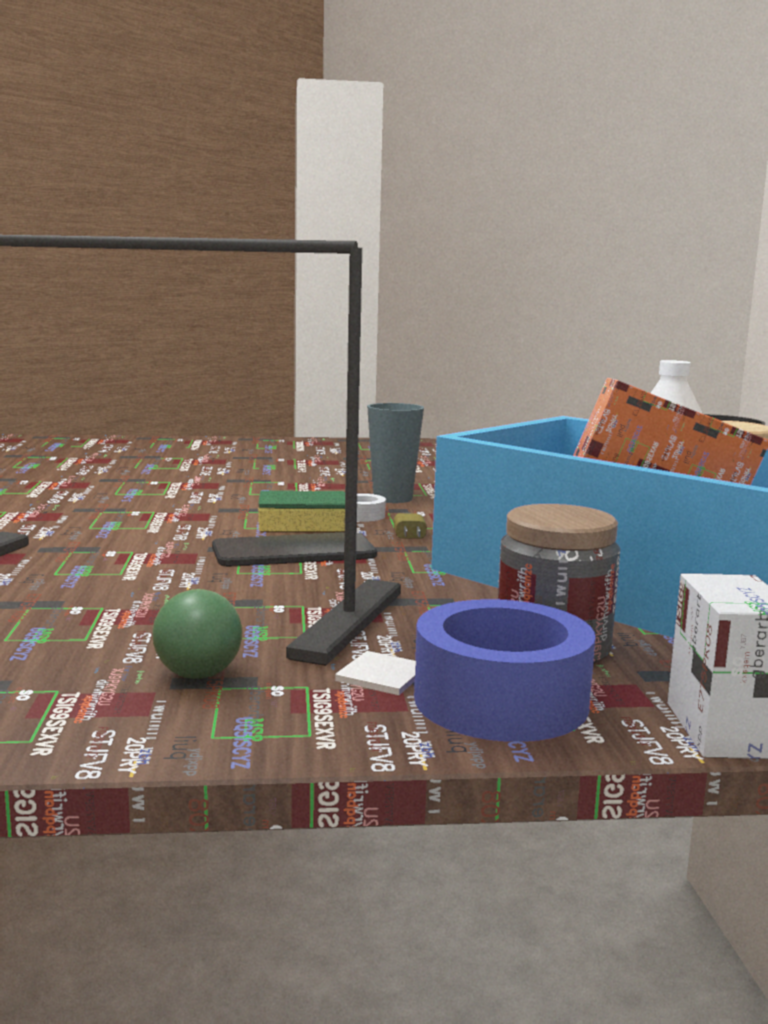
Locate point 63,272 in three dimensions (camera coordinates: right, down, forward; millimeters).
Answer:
(-1151, -860, 3515)

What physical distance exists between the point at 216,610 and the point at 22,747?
0.14m

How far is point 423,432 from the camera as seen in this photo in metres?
4.28

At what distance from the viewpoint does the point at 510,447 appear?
2.625 feet

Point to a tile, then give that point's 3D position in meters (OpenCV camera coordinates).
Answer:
(379, 673), at (-0.003, 0.104, 0.632)

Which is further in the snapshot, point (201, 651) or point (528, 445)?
point (528, 445)

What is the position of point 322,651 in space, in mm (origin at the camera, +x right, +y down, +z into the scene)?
(-41, 93, 651)

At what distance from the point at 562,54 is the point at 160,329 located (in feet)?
6.01

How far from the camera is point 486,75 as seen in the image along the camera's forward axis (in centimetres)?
379.3

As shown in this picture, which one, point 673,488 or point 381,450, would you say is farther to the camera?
point 381,450

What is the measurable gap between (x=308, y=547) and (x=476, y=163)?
3.33 m

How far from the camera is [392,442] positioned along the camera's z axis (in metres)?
1.10

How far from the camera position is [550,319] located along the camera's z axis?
12.434ft

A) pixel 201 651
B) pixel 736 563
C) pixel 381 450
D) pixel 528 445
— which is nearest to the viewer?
pixel 201 651

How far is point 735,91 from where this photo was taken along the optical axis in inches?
126.46

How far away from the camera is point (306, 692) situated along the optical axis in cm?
61.2

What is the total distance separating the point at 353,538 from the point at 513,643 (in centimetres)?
14.5

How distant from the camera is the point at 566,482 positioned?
2.506 feet
